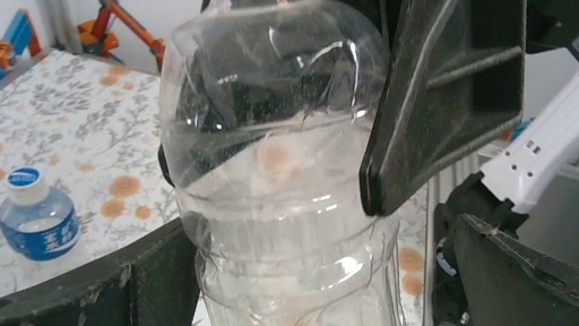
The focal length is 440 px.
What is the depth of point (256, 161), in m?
0.101
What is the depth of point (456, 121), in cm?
13.5
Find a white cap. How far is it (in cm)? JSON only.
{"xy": [27, 185], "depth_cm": 39.2}
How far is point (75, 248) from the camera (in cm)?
52.4
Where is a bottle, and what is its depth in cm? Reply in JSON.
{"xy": [37, 216], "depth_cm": 40.8}
